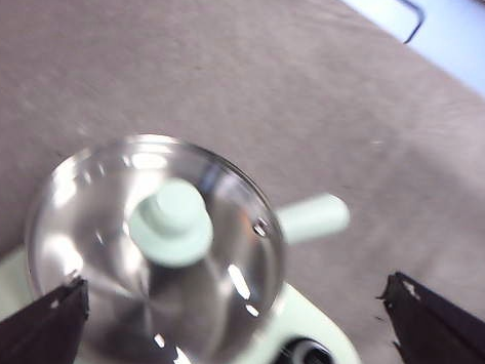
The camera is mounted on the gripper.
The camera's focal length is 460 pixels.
Determine the axial distance between the fingertips and the lid located at column 173, row 223. A rough figure will do.
Answer: The fingertips would draw level with the lid located at column 173, row 223 after a forward move of 12 cm.
Please report the left/right offset of the lid located at column 173, row 223 from the gripper. A rough figure will do.
Answer: To be in line with the lid located at column 173, row 223, the fingertips should slide 4 cm left.
